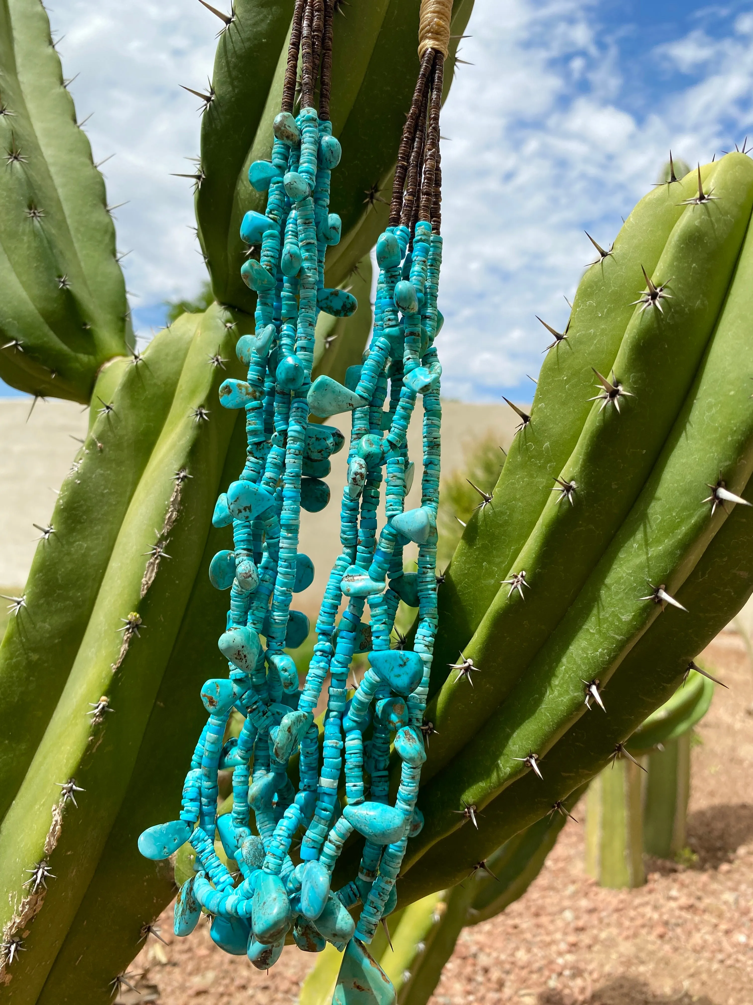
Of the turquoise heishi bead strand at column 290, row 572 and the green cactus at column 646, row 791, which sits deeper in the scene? The green cactus, I'd say.
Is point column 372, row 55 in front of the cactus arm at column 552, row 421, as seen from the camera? Nope.
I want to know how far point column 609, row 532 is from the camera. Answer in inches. Somewhere near 16 in.
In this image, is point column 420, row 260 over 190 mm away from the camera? Yep.
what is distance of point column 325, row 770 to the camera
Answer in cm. 39 cm, roughly.
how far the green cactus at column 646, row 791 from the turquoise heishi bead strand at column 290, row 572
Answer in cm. roughly 105 cm
